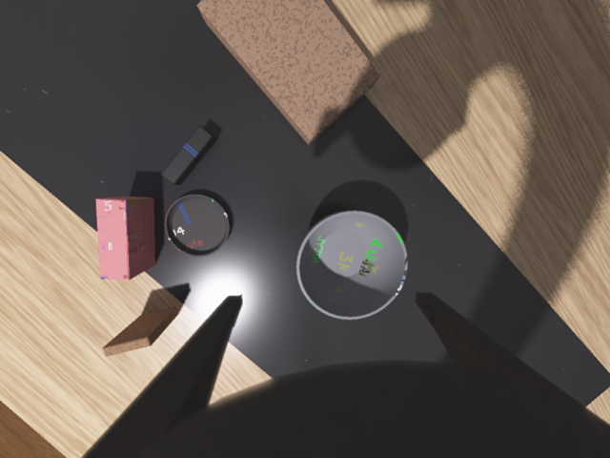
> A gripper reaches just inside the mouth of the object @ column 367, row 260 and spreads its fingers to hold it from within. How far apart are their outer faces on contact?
About 8.6 cm.
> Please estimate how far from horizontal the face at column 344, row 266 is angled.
About 0°.
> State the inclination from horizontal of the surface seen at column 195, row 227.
About 0°.
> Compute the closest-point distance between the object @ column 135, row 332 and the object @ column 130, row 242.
About 4.5 cm.
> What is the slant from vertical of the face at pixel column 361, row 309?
About 5°.
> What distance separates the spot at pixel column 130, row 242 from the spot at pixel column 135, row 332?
About 7.6 cm.
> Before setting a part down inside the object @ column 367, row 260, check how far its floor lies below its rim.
About 4.1 cm.
